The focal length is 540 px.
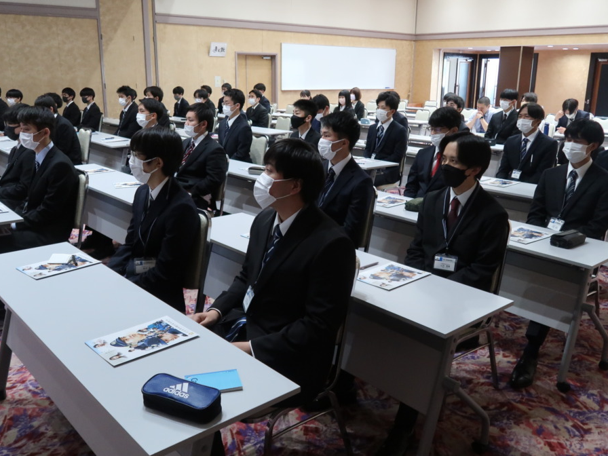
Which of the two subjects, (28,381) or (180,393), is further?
(28,381)

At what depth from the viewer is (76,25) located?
1103cm

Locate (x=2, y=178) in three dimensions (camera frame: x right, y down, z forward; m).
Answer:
(-2.36, -0.39, 4.21)

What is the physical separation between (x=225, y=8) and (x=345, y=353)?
12.1 m

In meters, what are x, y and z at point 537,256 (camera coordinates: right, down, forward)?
(1.28, 0.15, 2.94)

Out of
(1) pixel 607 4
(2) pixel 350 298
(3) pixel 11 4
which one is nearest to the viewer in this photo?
(2) pixel 350 298

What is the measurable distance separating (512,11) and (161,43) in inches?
363

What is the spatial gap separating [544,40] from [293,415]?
14.1 meters

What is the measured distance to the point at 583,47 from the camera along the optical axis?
14.3 m

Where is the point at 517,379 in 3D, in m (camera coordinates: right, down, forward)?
(1.20, 0.85, 3.01)

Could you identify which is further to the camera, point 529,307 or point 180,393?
point 529,307

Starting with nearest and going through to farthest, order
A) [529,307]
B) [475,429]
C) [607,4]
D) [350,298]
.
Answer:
[350,298] → [475,429] → [529,307] → [607,4]

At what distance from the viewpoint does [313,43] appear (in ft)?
48.2

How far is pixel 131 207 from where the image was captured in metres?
4.10

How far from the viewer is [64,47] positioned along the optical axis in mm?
10980

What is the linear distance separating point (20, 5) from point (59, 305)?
10.5 m

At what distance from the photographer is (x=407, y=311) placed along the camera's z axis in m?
2.12

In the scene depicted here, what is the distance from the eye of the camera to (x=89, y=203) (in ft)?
15.4

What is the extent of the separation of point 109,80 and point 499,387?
11.0m

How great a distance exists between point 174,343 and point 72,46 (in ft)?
36.2

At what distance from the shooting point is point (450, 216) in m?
2.86

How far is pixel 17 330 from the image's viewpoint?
2579 millimetres

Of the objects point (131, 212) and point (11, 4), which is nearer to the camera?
point (131, 212)
